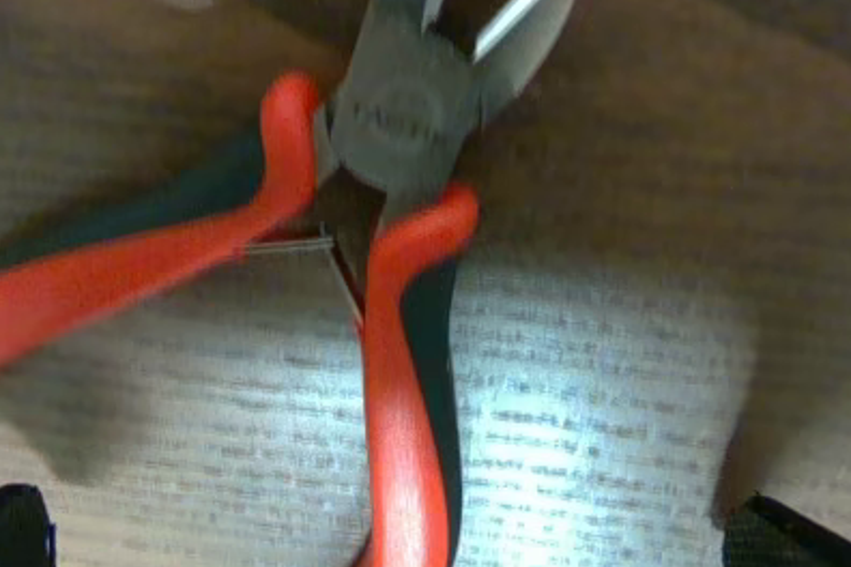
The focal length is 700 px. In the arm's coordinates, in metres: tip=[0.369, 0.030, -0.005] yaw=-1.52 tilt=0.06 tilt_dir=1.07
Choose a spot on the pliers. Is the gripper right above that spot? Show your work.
Pliers: at (422, 91)
Going straight down, the gripper lands at: (385, 529)
Offset right in the picture: about 0.003 m
Offset up in the picture: about 0.058 m
Picture right, in the arm's axes = (cos(yaw), sin(yaw)) = (cos(-1.52), sin(-1.52)) = (0.051, -0.999)
Picture up, in the arm's axes = (-sin(yaw), cos(yaw)) = (0.999, 0.051)
Move = offset right * picture right + offset up * picture up = 0.003 * (0.051, -0.999) + 0.058 * (0.999, 0.051) = (0.058, 0.000) m
New position = tip + move = (0.369, 0.030) + (0.058, 0.000) = (0.427, 0.030) m
Length of the move = sqrt(0.058^2 + 0.000^2) = 0.058 m
Lined up (within 0.02 m)? 0.058 >= 0.02, so no
